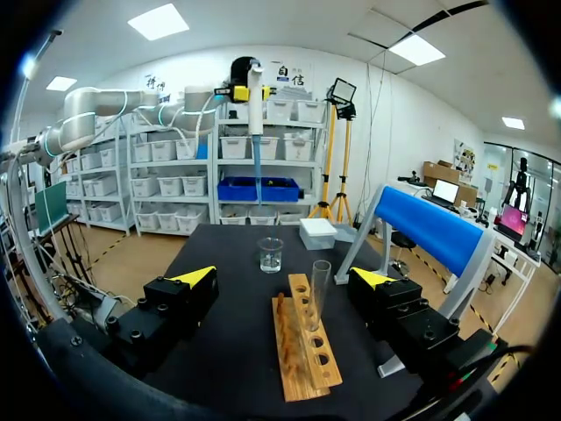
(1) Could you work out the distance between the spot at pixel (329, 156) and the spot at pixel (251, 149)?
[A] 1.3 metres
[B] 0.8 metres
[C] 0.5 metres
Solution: B
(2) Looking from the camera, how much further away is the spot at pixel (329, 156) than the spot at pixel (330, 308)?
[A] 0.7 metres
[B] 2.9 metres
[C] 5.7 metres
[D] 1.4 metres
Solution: D
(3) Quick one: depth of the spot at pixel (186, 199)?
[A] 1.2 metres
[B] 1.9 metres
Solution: B
